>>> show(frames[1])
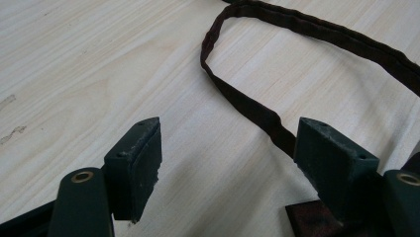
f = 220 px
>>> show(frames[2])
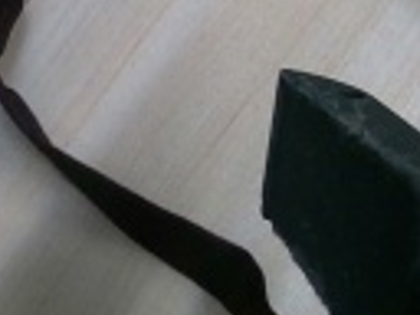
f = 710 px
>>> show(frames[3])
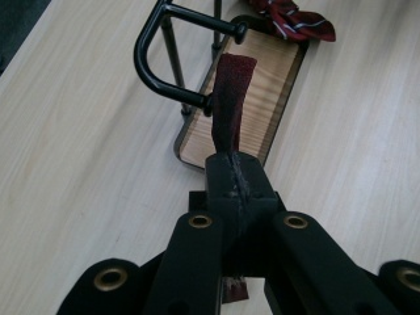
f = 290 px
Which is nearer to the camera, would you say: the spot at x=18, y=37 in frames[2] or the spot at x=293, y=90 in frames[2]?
It's the spot at x=293, y=90 in frames[2].
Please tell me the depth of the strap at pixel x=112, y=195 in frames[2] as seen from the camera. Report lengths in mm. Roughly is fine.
About 144 mm from the camera.
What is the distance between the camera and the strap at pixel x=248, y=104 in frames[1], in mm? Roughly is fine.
136 mm from the camera.
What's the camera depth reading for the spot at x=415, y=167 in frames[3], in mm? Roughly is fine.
I'd say 319 mm.
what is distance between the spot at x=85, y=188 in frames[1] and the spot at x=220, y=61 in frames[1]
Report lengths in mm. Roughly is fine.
121 mm
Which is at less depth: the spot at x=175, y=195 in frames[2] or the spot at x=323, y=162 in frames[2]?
The spot at x=323, y=162 in frames[2] is closest.
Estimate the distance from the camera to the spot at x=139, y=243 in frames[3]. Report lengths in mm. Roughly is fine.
Estimated at 314 mm.
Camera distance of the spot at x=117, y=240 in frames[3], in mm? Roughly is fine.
Somewhere near 317 mm.
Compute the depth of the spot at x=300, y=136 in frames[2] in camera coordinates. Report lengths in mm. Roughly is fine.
The spot at x=300, y=136 in frames[2] sits about 100 mm away.
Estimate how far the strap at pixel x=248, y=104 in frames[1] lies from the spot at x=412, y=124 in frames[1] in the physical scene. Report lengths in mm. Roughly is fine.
Straight line: 105 mm.
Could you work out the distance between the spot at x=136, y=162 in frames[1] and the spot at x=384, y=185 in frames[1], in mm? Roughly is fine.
It's about 76 mm.
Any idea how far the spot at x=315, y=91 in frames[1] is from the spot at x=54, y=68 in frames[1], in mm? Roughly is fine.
My estimate is 186 mm.
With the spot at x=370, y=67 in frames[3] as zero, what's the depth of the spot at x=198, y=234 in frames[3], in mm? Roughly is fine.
Roughly -286 mm.
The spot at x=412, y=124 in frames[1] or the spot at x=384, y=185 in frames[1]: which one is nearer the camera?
Should be the spot at x=384, y=185 in frames[1].
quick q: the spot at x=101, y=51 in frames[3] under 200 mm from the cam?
No.
